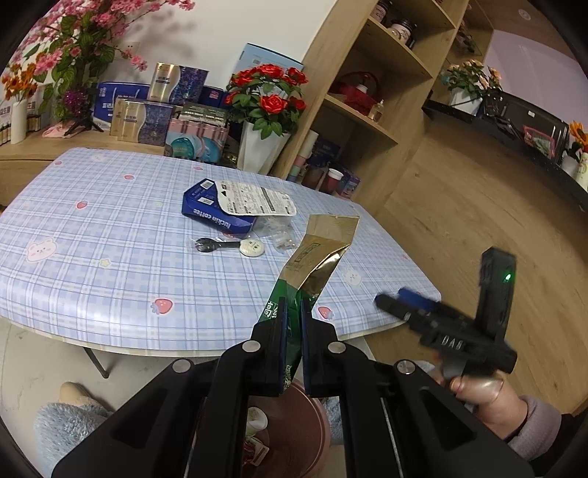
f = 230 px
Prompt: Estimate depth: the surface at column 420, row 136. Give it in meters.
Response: Maybe 0.832 meters.

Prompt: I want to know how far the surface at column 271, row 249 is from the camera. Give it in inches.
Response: 17.9 inches, roughly.

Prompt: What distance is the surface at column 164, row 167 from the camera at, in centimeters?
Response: Its depth is about 53.7 centimeters.

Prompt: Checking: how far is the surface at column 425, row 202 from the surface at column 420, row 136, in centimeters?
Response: approx 31.5 centimeters

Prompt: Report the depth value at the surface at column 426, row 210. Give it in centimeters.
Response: About 83.6 centimeters.

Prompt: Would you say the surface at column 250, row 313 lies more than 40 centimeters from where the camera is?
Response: No.

